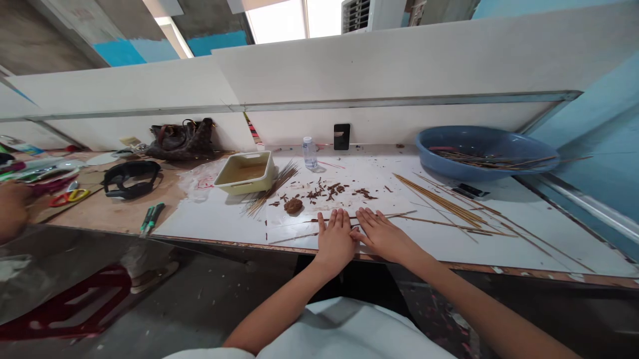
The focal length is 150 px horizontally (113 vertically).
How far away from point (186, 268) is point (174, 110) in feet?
5.05

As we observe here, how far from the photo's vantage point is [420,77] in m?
0.55

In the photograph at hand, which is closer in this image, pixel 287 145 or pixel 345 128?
pixel 345 128

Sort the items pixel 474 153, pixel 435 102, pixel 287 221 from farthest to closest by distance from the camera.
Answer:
1. pixel 474 153
2. pixel 435 102
3. pixel 287 221

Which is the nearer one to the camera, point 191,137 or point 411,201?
point 411,201

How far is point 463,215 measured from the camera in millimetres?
461

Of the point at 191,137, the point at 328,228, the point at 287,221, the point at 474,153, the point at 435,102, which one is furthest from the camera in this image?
the point at 191,137

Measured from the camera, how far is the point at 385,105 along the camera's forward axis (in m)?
0.60

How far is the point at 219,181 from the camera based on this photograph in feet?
2.12

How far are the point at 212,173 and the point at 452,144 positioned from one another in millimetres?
1055

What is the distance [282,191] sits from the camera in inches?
23.40

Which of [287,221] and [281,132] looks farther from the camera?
[281,132]

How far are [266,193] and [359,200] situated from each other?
0.35m

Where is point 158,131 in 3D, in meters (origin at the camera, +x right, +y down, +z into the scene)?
(-0.870, -0.352, 0.852)

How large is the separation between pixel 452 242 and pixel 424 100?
2.086ft

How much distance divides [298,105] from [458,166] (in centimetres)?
68.4

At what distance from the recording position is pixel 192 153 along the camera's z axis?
30.29 inches

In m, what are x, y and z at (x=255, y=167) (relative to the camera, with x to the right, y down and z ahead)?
(-0.294, -0.076, 0.749)

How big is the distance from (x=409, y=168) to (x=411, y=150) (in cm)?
20.1

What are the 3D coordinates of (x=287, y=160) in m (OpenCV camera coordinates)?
(-0.148, -0.132, 0.793)

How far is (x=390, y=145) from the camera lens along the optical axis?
32.22 inches

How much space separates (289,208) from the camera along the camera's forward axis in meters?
0.48

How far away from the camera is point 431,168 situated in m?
0.63
